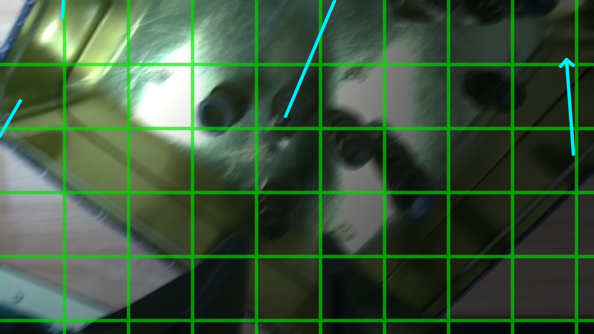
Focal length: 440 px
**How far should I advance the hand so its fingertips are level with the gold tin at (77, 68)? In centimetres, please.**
7.2

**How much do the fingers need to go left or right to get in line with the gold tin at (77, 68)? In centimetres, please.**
8.7 to the left

